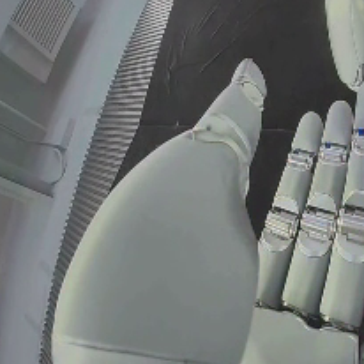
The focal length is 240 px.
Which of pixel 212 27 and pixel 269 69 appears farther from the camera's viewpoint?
pixel 212 27

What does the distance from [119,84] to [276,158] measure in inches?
50.19

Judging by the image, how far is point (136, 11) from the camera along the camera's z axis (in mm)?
1740

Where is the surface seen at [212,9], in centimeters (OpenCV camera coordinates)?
(13.7, -72.0, 112.8)

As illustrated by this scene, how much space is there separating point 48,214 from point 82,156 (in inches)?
24.00

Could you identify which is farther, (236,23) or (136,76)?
(136,76)

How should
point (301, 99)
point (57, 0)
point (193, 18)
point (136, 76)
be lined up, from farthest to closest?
1. point (57, 0)
2. point (136, 76)
3. point (193, 18)
4. point (301, 99)

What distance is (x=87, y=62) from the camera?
83.01 inches

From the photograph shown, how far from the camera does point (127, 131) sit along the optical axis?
1408 mm

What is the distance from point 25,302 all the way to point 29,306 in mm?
62

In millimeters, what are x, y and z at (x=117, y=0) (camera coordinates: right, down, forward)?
(-702, -1425, 2148)

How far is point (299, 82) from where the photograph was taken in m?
0.724

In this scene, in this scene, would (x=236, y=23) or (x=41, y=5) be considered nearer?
(x=236, y=23)

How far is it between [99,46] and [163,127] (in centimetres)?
139.9

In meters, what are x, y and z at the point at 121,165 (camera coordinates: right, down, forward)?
(-0.347, -0.074, 1.362)

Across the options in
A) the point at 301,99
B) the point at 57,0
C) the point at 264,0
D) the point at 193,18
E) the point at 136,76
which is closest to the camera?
the point at 301,99

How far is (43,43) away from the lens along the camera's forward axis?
191.7cm

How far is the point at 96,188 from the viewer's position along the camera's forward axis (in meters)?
1.545

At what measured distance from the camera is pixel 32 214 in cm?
201.9

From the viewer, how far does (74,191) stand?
1.741m

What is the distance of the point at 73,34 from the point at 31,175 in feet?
3.654

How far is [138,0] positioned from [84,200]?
1305mm

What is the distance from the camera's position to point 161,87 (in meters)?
1.238
